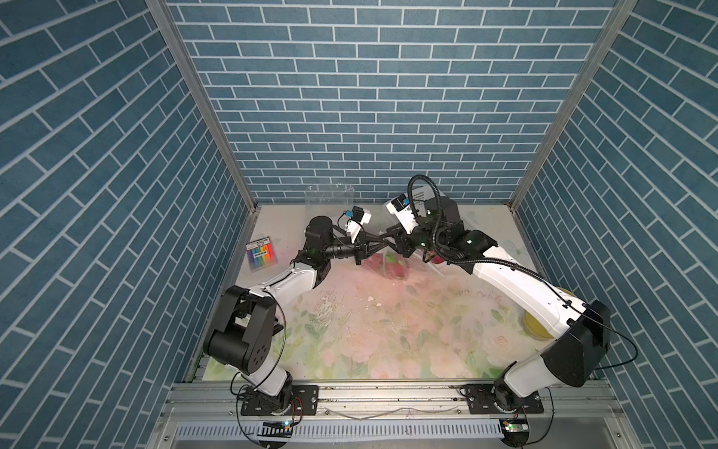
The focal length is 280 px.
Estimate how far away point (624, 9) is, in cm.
71.4
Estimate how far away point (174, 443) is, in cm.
70.1
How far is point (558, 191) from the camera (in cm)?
99.2
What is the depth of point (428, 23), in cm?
74.4
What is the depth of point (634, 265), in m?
0.702
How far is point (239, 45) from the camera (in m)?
0.787
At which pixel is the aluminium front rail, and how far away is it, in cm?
(352, 415), 73.6 cm
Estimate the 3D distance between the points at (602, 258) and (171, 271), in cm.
123.0
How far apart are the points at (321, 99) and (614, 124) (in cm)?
86.3
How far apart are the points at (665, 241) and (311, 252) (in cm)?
82.4
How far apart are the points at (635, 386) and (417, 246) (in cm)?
67.0
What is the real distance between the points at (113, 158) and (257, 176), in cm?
57.3
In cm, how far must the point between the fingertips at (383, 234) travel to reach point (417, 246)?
12.6
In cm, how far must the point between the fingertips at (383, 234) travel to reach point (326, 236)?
16.0
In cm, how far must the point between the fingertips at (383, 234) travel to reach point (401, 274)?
19.4
